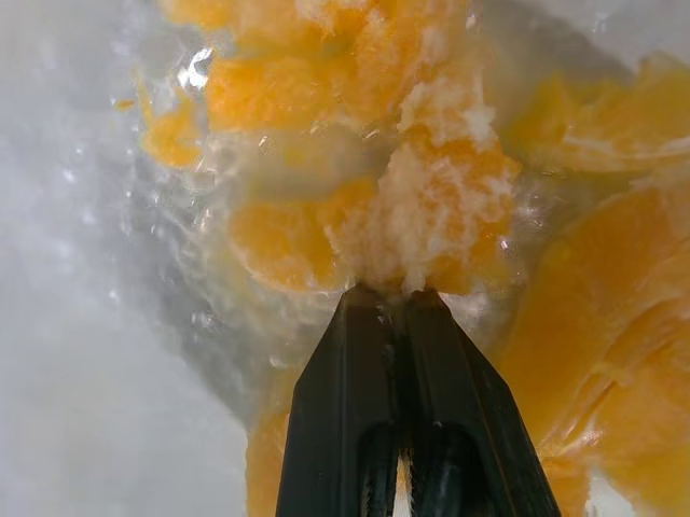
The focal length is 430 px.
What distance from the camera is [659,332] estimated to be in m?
0.081

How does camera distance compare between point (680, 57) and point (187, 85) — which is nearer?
point (680, 57)

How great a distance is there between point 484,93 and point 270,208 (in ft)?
0.165

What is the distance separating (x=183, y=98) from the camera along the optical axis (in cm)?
9.8

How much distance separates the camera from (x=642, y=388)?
0.084 m

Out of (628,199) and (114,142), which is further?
(114,142)

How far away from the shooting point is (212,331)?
123mm

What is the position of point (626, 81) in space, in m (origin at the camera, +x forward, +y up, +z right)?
(0.078, 0.033, 0.053)

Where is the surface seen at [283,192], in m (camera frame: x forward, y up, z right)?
(0.095, 0.015, -0.014)

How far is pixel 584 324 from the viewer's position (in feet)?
0.276

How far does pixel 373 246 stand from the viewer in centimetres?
8.7

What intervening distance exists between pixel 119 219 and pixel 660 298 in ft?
0.437

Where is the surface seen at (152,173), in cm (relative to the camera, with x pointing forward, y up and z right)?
(11.0, 2.2, -5.0)

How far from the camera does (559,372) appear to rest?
87 millimetres

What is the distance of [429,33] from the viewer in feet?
0.248

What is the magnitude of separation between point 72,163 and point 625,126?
132 mm

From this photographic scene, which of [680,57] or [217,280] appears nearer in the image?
[680,57]

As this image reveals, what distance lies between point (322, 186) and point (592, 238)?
0.055m

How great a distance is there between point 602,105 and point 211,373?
118 millimetres

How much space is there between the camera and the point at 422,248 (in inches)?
3.29

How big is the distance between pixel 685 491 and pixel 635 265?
0.052m
